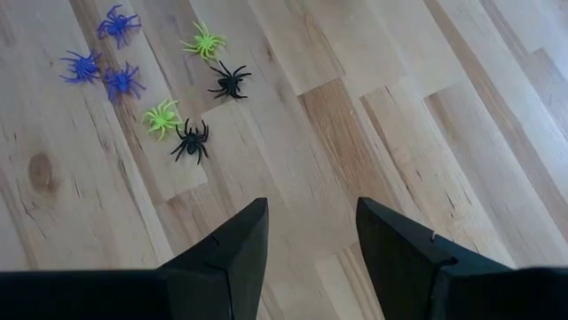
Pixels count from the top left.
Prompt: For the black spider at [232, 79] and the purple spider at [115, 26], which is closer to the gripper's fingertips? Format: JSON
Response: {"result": "black spider"}

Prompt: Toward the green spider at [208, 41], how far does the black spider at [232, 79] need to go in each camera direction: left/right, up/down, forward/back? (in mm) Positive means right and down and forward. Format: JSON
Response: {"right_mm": -20, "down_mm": -32, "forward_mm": 4}

